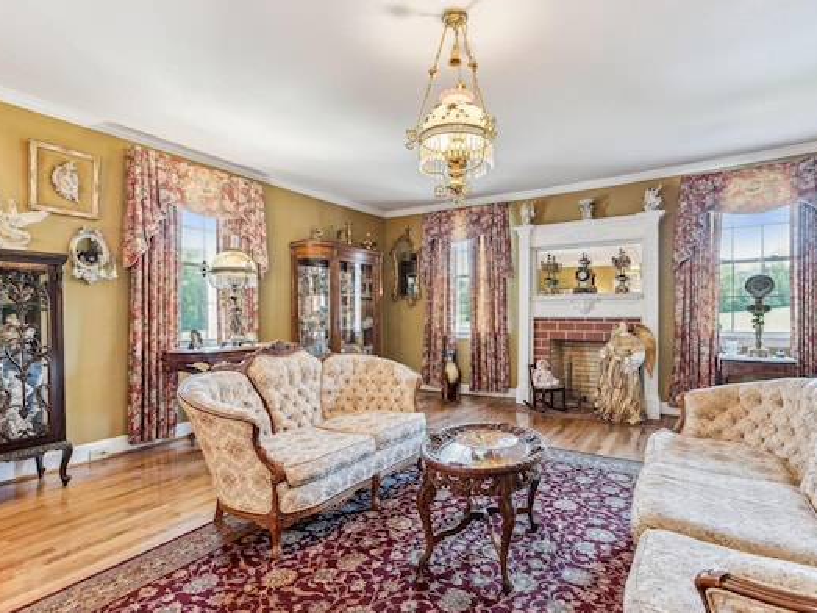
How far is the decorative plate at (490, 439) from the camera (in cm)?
247.3
